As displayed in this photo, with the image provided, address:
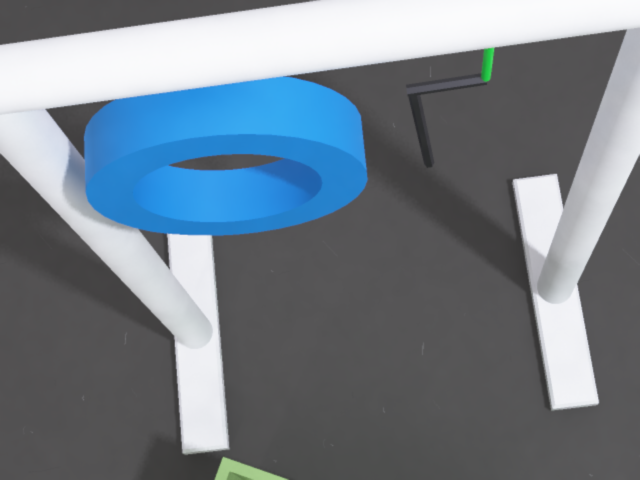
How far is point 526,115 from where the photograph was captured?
80.9 cm

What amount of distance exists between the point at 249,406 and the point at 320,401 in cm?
4.8

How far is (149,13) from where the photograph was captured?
861 millimetres

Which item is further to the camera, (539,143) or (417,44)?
(539,143)

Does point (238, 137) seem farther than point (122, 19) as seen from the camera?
No

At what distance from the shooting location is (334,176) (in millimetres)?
452

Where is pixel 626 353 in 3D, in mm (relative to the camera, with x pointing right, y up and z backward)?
(203, -75, -753)

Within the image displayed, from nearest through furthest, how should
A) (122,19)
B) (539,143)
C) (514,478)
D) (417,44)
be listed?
(417,44)
(514,478)
(539,143)
(122,19)

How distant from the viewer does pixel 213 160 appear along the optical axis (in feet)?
2.691

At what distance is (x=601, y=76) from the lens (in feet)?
2.669

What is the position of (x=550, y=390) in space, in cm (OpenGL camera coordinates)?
(15.0, -9.8, -73.9)

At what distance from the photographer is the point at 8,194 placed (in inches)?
32.54

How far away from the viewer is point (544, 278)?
0.721 metres

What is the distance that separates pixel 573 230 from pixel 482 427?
0.189 m

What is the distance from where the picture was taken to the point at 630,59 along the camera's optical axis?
42.5 cm

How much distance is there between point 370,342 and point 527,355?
0.345 feet

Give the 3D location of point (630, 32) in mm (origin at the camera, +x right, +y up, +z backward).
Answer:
(113, 76, -414)

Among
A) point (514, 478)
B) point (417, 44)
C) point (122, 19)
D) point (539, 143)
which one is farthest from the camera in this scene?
point (122, 19)

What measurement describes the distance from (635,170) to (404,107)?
168 millimetres

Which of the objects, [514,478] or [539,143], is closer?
[514,478]

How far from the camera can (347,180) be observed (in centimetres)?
45.7

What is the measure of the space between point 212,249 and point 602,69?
30.7 cm

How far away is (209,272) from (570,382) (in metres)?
0.253
